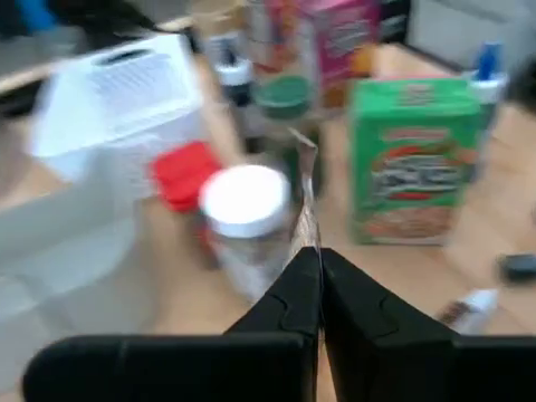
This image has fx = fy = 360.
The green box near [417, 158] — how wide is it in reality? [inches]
about 2.9 in

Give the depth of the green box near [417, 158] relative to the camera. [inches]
about 8.9 in

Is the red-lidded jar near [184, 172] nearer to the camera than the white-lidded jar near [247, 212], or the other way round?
the white-lidded jar

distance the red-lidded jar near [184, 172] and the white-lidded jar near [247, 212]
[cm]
about 9.0 cm

